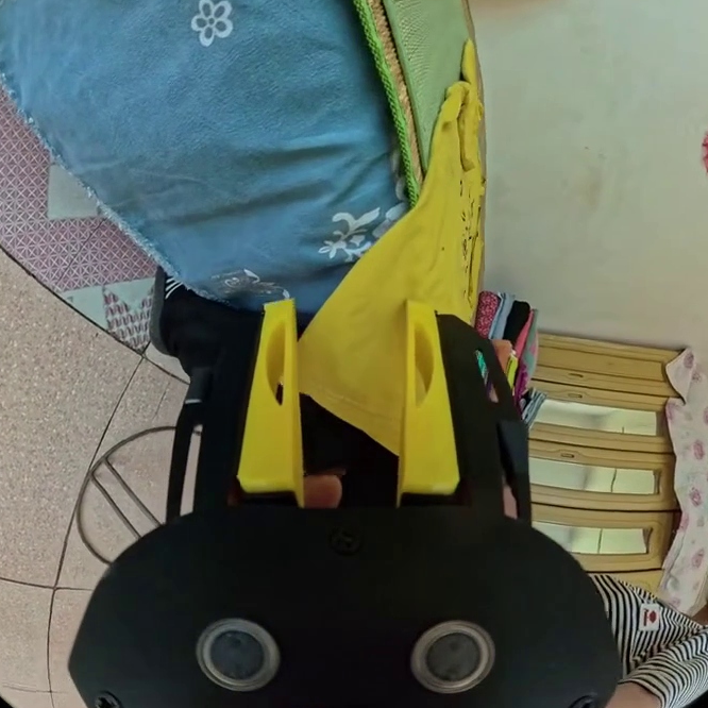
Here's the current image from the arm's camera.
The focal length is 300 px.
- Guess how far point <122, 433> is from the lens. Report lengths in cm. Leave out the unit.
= 56.0
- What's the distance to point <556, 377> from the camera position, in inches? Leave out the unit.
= 70.8
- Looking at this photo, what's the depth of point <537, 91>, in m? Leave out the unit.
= 0.677
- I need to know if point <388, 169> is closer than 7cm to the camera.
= no
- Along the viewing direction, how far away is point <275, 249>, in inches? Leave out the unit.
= 8.7
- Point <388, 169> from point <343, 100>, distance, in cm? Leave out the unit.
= 5.3
